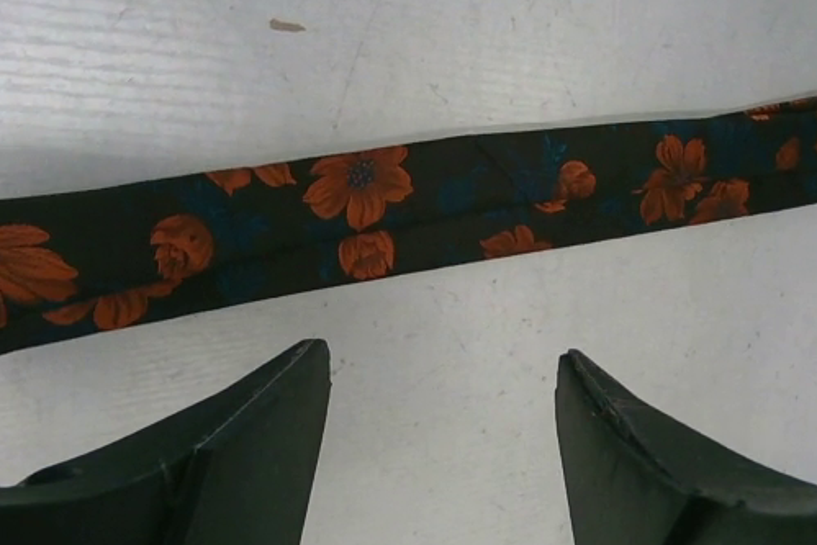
Q1. Is the gripper currently to the right of the fabric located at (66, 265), so that it must move left? Answer in JSON.
A1. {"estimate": true}

Q2. 2.8 in forward along the gripper axis — would that still leave it short of the fabric? Answer in JSON.
A2. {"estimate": false}

